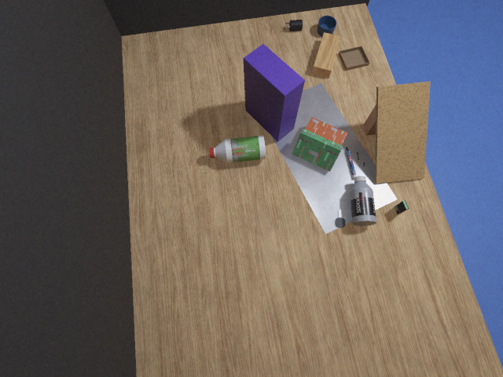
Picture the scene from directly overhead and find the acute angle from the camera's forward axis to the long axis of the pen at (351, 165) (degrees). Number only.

7

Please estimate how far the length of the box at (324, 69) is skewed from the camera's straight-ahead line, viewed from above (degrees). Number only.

19

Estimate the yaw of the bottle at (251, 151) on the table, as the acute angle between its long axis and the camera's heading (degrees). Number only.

85

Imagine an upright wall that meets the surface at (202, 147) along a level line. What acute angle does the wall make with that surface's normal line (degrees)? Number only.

0

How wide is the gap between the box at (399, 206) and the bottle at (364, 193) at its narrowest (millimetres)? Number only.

64

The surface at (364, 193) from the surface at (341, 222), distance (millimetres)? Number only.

97

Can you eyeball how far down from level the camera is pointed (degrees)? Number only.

71

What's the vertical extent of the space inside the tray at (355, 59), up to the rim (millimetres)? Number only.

12

